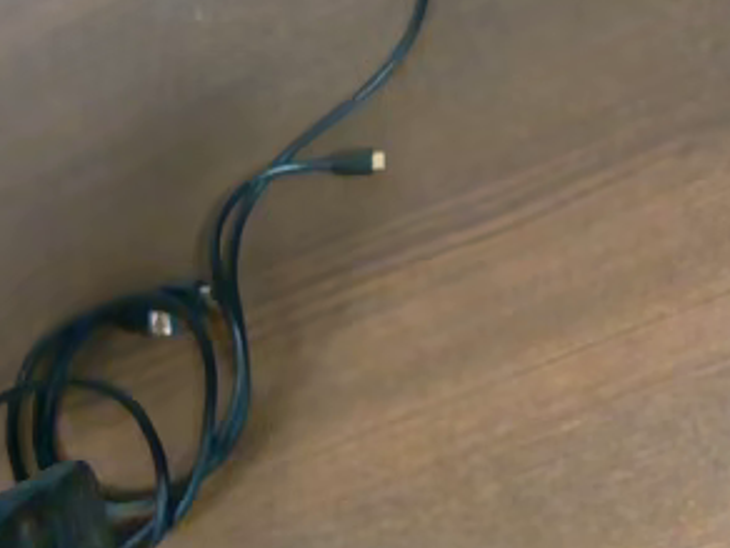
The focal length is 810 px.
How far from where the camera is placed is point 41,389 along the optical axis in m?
0.510

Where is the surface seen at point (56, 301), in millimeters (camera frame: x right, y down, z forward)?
(-182, 15, 527)

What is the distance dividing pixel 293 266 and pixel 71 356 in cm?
14.7

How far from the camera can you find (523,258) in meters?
0.409

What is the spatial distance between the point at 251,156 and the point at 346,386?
0.155 meters

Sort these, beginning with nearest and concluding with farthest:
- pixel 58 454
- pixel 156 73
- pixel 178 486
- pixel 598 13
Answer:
pixel 598 13 → pixel 178 486 → pixel 58 454 → pixel 156 73

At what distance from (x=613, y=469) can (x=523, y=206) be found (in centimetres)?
13.9

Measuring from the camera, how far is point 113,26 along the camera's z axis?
0.574 m

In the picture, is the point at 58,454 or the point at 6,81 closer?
the point at 58,454

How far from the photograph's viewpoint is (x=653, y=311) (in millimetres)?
374

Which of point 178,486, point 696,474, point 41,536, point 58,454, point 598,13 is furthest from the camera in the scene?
point 58,454

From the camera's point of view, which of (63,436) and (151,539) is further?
(63,436)

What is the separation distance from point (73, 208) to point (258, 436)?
0.202 metres

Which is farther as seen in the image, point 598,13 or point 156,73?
point 156,73

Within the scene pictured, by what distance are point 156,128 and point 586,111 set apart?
0.272 m

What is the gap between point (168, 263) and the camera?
500 millimetres

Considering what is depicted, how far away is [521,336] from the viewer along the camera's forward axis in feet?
1.310

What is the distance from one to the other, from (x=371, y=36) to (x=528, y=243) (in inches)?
6.61

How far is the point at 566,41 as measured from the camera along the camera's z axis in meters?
0.431

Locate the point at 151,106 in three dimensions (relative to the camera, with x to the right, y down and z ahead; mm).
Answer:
(-133, -107, 540)

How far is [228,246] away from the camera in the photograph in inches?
19.12

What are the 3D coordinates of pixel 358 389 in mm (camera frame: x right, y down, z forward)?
(-1, 59, 429)

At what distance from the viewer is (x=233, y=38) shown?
527mm
